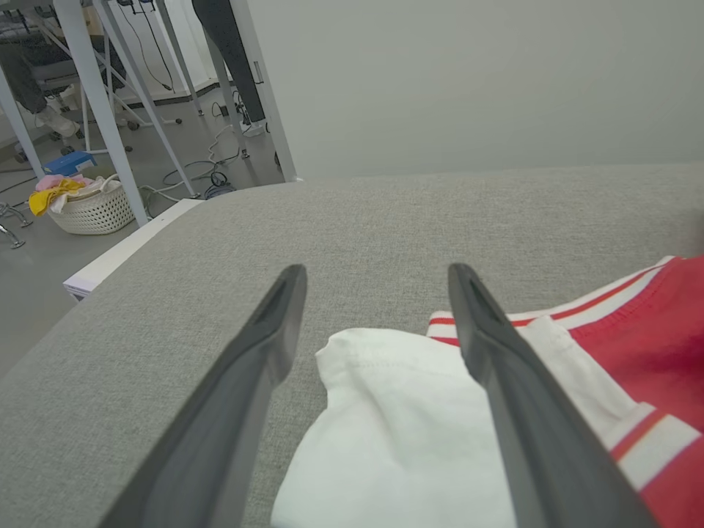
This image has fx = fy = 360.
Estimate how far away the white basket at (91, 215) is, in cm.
112.4
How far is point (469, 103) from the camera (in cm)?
54.9
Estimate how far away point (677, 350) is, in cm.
14.2
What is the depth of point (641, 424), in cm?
11.8
